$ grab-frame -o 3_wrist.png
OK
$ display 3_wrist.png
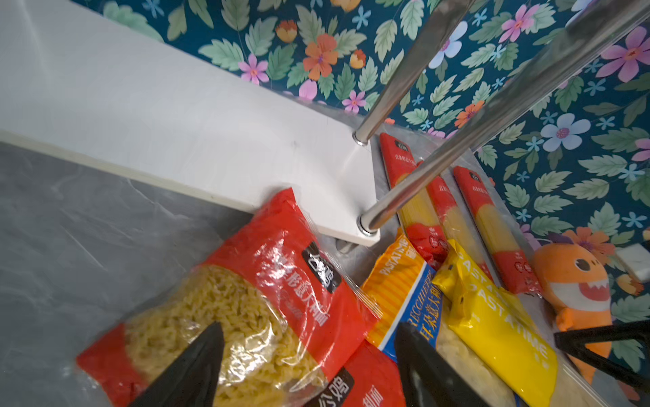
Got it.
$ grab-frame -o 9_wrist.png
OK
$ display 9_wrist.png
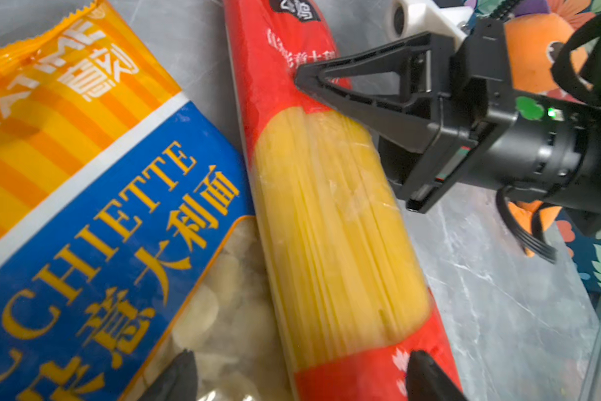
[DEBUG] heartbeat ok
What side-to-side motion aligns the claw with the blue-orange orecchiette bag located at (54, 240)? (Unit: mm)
69 left
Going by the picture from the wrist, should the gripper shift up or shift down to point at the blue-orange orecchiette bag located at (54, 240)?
up
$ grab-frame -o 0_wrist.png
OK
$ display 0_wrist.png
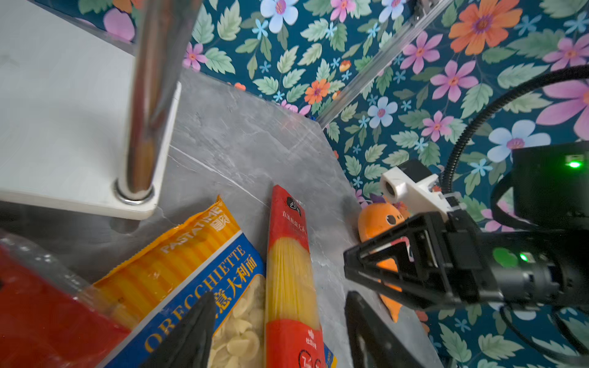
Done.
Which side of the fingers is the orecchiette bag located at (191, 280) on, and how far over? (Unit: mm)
82 left
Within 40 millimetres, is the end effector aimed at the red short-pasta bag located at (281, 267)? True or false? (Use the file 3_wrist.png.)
False.
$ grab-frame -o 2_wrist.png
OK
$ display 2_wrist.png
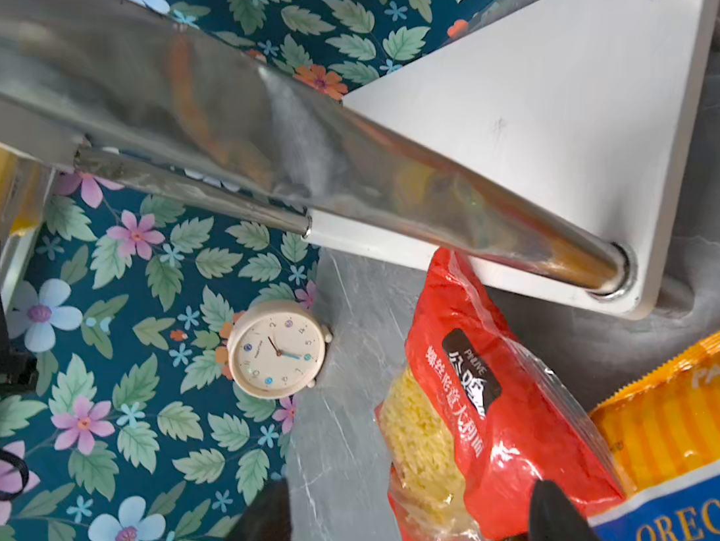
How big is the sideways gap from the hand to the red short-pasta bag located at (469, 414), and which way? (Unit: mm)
43 right
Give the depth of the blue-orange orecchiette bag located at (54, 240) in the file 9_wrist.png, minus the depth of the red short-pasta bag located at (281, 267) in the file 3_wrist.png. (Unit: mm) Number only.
-116
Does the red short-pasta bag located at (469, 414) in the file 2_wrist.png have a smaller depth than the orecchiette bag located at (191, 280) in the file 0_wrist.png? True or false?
False.
